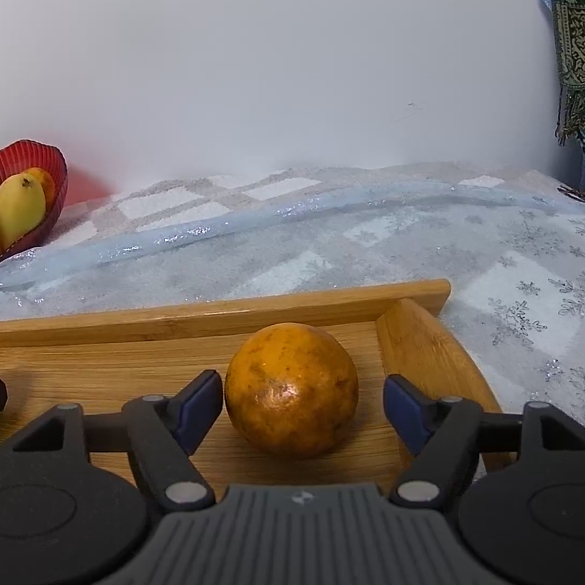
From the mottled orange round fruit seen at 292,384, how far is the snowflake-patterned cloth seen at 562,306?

about 198 millimetres

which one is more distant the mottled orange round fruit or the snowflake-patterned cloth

the snowflake-patterned cloth

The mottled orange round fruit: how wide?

about 51 millimetres

